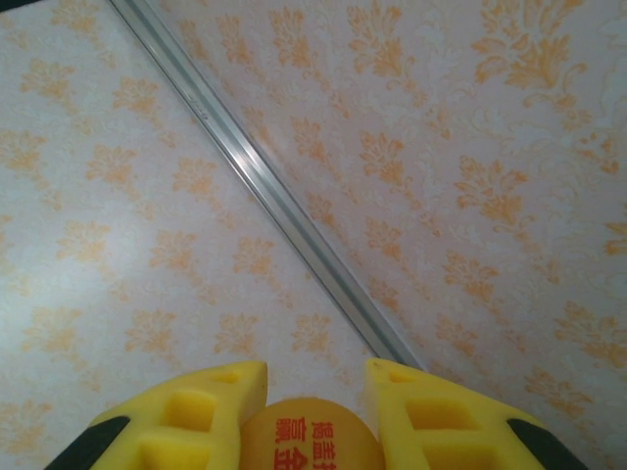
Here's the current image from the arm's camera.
### How far away from the viewer does the spot at pixel 460,424 sit?
A: 11.6 centimeters
B: 2.4 centimeters
C: 6.8 centimeters
D: 4.0 centimeters
C

### Camera-to-spot at pixel 520,245 range?
A: 13.6 centimeters
B: 25.2 centimeters
B

### From this vantage point, how far off is the spot at pixel 479,350?
A: 78.3 centimeters
B: 169.1 centimeters
C: 36.3 centimeters
D: 16.8 centimeters
C

### I'd like the distance from the camera to the spot at pixel 71,281.
A: 22.8 centimeters
B: 71.0 centimeters
C: 40.2 centimeters
D: 12.9 centimeters
C

### How far is the spot at pixel 378,51 located from the spot at pixel 595,27?
A: 18.7 centimeters
B: 5.4 centimeters
C: 8.1 centimeters
D: 12.3 centimeters
D

### please estimate depth for the spot at pixel 595,27
A: 9.6 centimeters
B: 26.2 centimeters
C: 15.8 centimeters
C

### Tell me the distance from the viewpoint to the spot at pixel 378,51.
A: 48.2 centimeters
B: 179.6 centimeters
C: 25.0 centimeters
D: 93.0 centimeters
C

